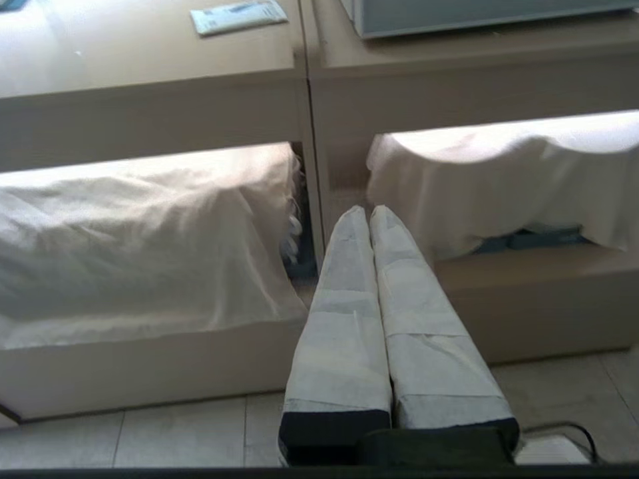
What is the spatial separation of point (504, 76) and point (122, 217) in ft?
2.25

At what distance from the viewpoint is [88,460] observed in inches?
43.01

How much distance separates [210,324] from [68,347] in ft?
1.03

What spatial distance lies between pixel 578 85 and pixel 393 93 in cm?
24.2

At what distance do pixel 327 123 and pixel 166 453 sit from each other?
0.96m

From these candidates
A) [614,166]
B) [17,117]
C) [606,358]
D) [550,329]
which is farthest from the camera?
[606,358]

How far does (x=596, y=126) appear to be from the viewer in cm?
79.5

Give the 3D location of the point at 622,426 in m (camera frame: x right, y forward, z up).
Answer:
(0.771, 1.064, -0.478)

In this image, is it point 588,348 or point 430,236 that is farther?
point 588,348

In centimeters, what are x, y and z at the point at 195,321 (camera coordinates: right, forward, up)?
(-24.9, 87.3, -16.5)

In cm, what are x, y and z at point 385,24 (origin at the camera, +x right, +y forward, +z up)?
(7.8, 50.9, 25.3)

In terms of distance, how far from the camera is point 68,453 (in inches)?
43.69

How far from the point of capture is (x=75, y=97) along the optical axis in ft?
1.66

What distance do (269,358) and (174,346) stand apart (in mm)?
216

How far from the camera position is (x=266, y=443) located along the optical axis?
1.09 meters

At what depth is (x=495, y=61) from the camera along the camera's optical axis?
512 mm

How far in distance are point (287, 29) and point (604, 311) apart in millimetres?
944

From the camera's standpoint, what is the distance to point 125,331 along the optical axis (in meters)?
0.87

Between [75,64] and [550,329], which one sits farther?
[550,329]

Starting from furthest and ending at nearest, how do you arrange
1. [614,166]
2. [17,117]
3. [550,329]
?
1. [550,329]
2. [614,166]
3. [17,117]

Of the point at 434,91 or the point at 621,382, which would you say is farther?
the point at 621,382

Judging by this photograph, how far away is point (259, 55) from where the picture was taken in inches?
20.90

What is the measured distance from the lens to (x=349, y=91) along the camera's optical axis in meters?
0.53
